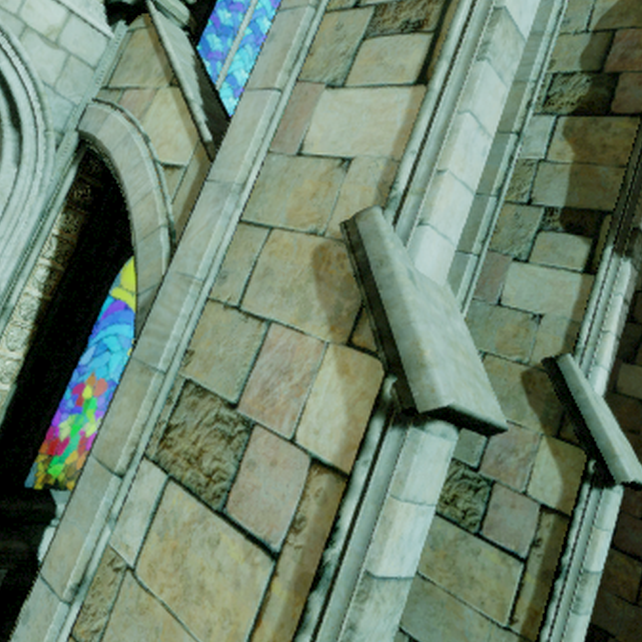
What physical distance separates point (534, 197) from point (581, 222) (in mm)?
711

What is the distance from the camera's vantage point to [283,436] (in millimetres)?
4164

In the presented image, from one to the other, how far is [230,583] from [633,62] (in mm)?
7700

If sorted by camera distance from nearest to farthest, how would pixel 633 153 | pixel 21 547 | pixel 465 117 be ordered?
pixel 465 117
pixel 633 153
pixel 21 547

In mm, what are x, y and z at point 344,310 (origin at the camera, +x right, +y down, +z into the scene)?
(144, -96, 4131)

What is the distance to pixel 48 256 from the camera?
7.32m

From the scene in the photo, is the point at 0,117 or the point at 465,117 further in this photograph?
the point at 0,117

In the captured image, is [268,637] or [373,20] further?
[373,20]

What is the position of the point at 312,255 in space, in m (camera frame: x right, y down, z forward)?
(-0.07, -0.50, 4.42)

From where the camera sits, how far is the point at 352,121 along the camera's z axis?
453 centimetres

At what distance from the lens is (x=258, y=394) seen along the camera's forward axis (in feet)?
14.4

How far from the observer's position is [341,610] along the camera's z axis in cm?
375

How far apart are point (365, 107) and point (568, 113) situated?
4.84 metres

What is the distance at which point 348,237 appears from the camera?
419 centimetres

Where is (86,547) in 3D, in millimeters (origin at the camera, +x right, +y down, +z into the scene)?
(-1808, 1684, 4893)

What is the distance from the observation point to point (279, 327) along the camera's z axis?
174 inches

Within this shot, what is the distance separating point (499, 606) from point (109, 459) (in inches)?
182

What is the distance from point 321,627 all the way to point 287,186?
115 inches

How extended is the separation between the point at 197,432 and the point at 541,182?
5810 mm

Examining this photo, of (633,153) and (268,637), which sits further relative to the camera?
(633,153)

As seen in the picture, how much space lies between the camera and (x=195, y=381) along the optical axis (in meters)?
4.77

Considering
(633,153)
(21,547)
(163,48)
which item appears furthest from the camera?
(21,547)

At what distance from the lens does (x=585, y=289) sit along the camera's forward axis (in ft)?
24.7
